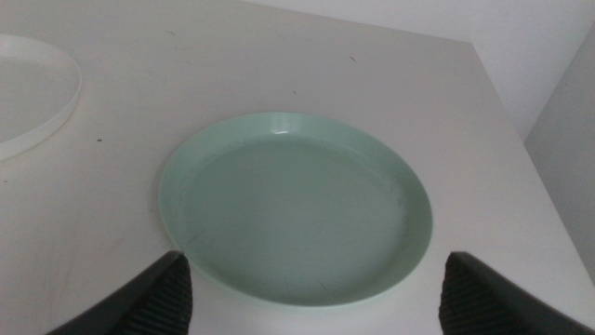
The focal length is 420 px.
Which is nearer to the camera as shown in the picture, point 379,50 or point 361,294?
point 361,294

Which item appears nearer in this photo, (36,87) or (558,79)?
(36,87)

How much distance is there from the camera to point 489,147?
41.2 centimetres

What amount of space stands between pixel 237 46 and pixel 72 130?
0.706 ft

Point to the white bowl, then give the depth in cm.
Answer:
(37, 93), 36.7 cm

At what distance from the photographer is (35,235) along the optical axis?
0.863 feet

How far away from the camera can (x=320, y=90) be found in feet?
1.454

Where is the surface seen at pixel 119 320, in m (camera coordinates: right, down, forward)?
(-0.033, 0.028, 0.078)

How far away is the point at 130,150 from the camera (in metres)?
0.333

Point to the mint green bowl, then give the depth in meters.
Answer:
(296,205), 0.313 meters

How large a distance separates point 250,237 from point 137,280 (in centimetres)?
19.1

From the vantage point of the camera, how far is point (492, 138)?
1.396ft

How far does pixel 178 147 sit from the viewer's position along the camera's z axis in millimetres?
321

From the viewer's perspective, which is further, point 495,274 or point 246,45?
point 246,45

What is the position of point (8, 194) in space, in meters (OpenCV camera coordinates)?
(-0.195, 0.018, 0.284)

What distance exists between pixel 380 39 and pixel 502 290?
515 mm

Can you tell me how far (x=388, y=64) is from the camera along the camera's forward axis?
51.2 cm

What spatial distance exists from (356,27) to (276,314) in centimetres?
44.2

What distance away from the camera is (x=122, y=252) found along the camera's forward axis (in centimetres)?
26.4
